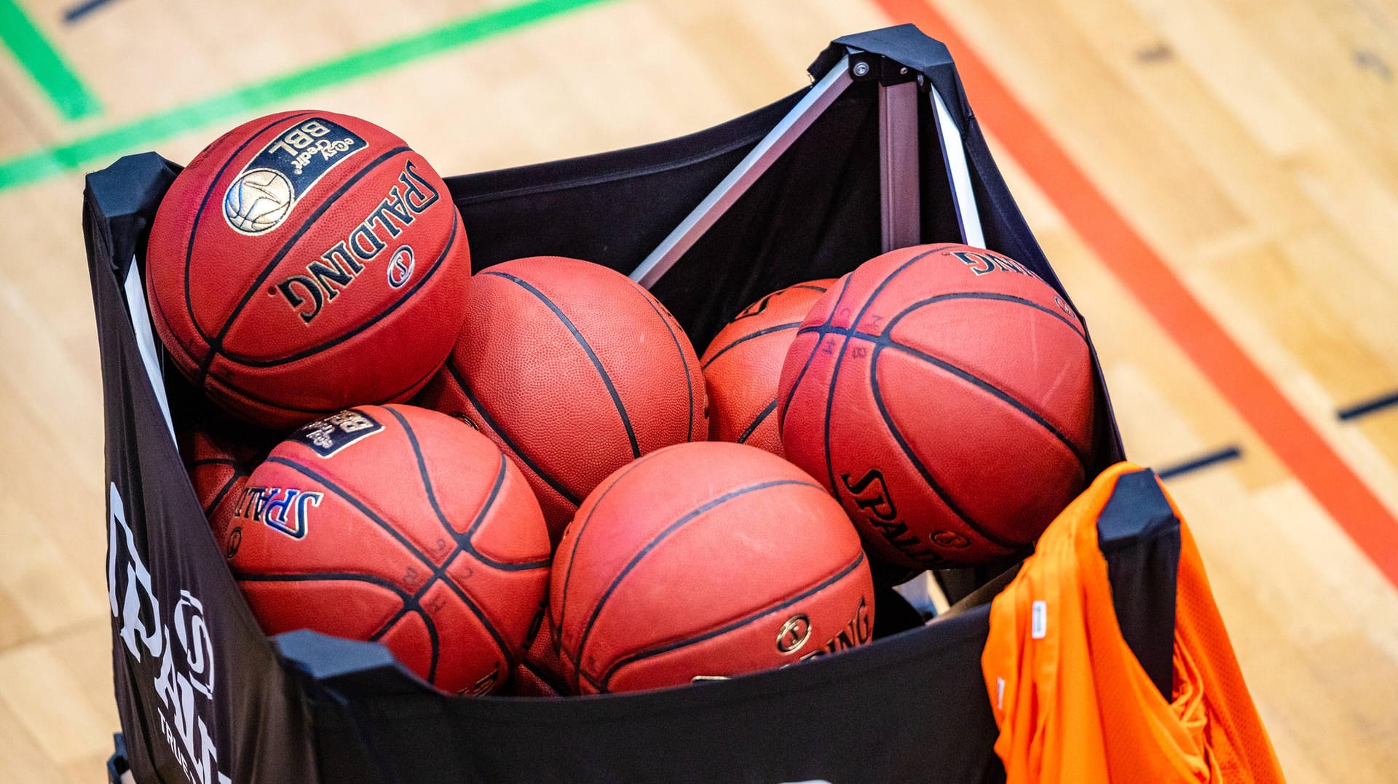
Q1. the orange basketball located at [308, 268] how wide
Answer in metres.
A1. 0.25

